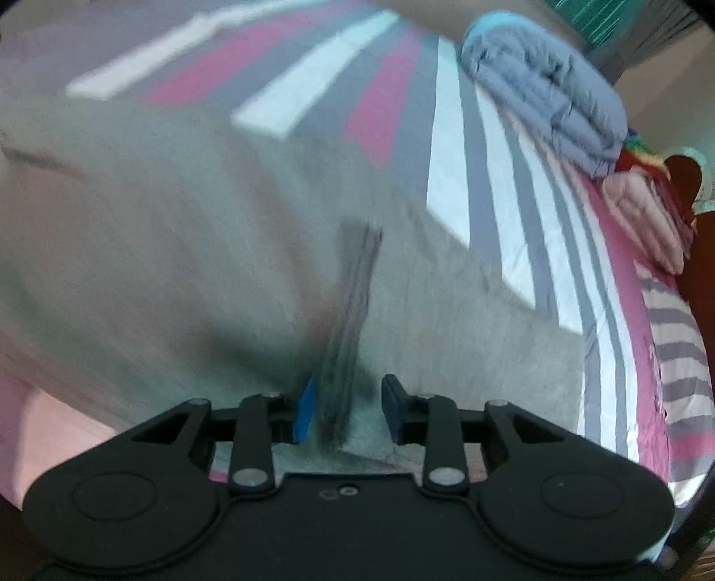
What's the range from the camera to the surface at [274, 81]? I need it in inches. 11.3 in
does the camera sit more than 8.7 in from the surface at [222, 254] No
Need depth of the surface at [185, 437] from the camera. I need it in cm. 7.2 cm
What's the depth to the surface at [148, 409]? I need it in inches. 5.3 in
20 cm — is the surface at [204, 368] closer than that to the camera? Yes
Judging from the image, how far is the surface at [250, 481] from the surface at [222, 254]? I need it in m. 0.141 m
